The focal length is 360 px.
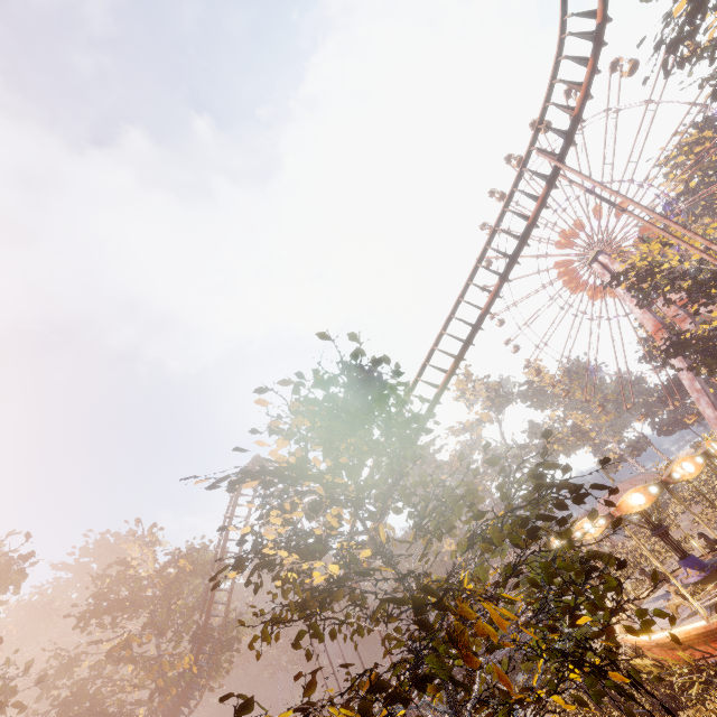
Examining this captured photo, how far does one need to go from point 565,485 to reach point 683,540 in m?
32.2

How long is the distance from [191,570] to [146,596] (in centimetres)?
683

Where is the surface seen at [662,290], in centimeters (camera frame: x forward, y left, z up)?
(3061, -2597, 579)

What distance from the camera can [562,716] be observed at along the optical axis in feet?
46.7

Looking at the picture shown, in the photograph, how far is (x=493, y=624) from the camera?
457cm

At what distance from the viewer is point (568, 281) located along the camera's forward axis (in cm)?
5159

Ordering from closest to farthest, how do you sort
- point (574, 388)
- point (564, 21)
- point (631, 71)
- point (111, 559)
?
point (564, 21), point (631, 71), point (111, 559), point (574, 388)

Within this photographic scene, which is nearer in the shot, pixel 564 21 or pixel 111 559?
pixel 564 21

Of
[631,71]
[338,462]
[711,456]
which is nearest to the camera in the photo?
[338,462]

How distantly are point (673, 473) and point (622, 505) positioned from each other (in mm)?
2034

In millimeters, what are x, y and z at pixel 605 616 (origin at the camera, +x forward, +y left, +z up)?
(3469, -2390, -2499)

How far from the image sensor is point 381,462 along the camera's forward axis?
16.8 feet

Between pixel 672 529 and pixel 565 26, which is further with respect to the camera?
pixel 672 529

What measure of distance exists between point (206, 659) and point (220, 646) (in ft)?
6.41

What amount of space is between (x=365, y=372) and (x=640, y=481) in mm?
15605

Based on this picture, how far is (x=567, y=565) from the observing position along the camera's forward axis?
2.97 meters

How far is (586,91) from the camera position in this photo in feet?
48.2

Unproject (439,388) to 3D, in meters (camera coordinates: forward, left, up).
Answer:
(18.52, -4.19, -1.53)

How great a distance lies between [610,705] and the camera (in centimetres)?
1317

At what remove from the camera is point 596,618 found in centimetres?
476

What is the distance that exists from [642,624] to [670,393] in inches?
2637

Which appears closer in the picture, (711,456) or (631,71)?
(711,456)

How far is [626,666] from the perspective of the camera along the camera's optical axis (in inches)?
598
